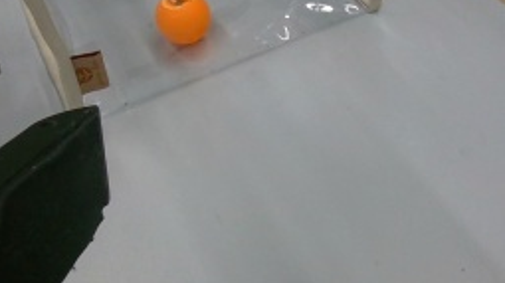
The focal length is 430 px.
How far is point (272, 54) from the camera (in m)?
0.325
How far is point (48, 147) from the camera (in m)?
0.068
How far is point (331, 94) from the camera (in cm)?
30.3
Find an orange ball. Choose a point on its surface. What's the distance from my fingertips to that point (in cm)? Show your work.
Where the fingertips would meet: pixel (308, 121), depth: about 11.2 cm
Orange ball: pixel (183, 12), depth: about 29.8 cm
Forward = object depth - fingertip depth = 29.8 - 11.2 = 18.6 cm
Right of the fingertips: about -7.2 cm
Down from the fingertips: about -6.4 cm
Straight-line distance = sqrt(forward^2 + right^2 + down^2) = sqrt(18.6^2 + (-7.2)^2 + (-6.4)^2) = 20.9 cm
